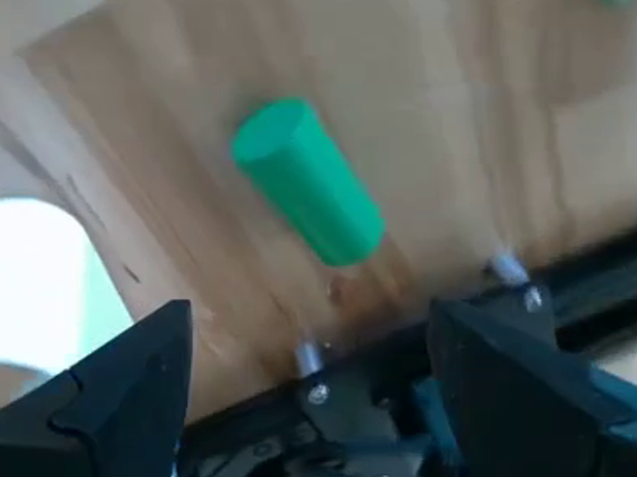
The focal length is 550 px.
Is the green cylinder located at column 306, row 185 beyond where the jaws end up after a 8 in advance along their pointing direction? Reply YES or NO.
NO.
